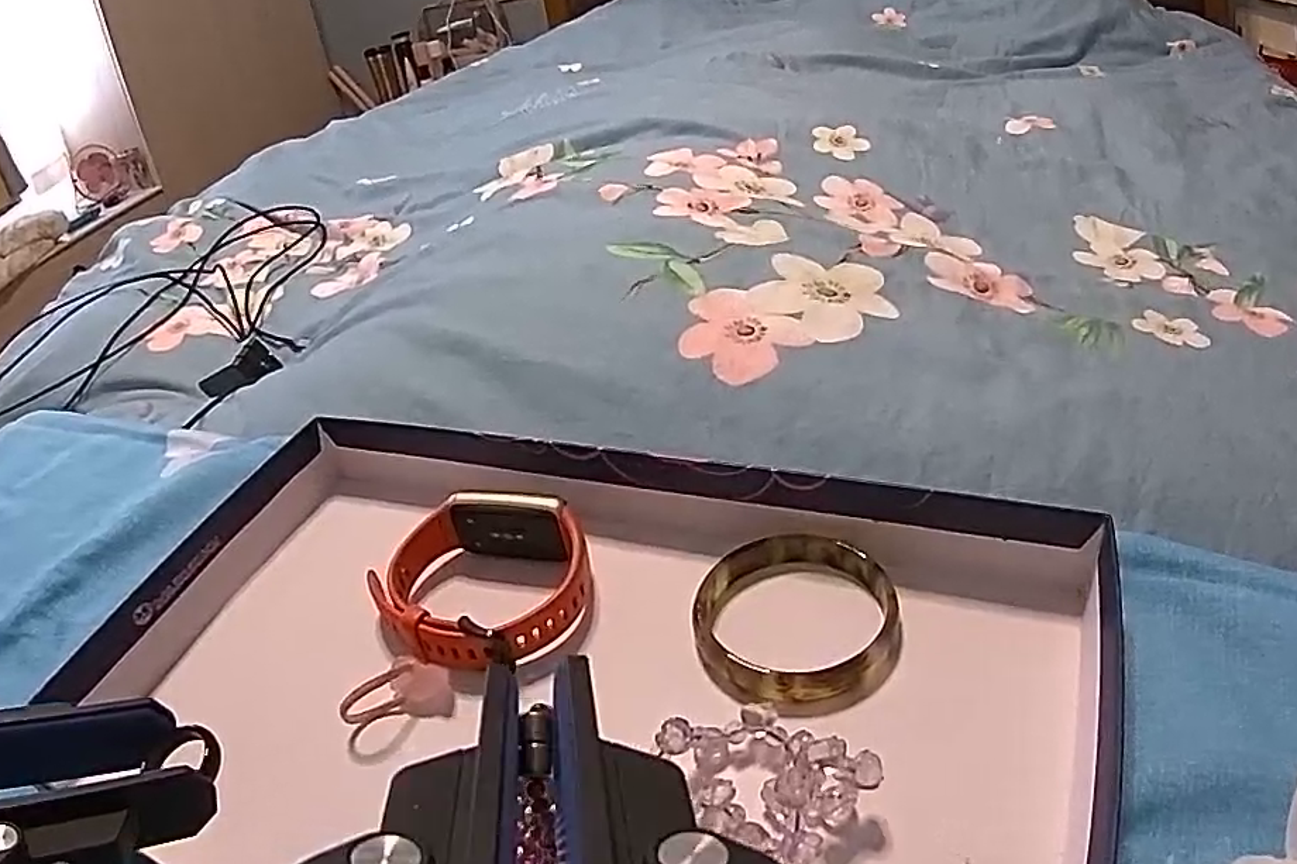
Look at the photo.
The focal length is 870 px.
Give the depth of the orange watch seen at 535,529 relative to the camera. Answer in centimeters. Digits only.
28.6
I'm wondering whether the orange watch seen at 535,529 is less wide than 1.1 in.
No.
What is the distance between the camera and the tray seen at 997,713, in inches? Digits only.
8.1
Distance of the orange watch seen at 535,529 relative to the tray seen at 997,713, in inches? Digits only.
6.2
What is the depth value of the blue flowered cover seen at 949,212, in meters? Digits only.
0.670
